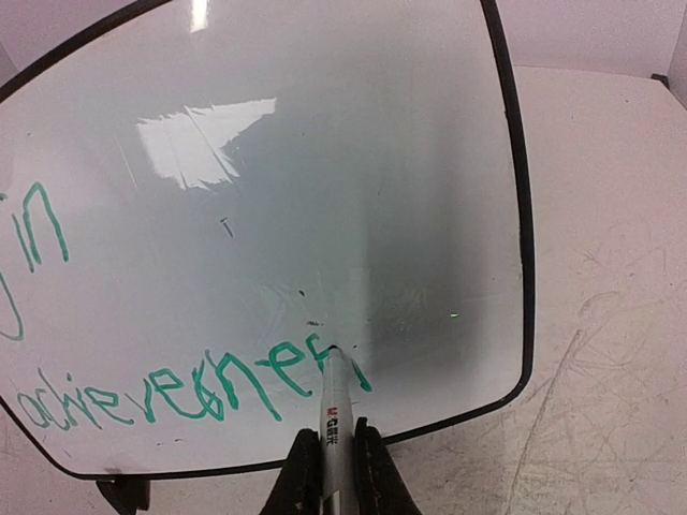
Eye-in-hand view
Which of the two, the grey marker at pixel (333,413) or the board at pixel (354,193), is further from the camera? board
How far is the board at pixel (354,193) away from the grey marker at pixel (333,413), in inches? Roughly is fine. 3
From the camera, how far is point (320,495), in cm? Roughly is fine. 7
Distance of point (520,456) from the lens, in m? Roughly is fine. 0.17
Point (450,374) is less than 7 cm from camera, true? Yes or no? No
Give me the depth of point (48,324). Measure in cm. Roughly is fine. 14
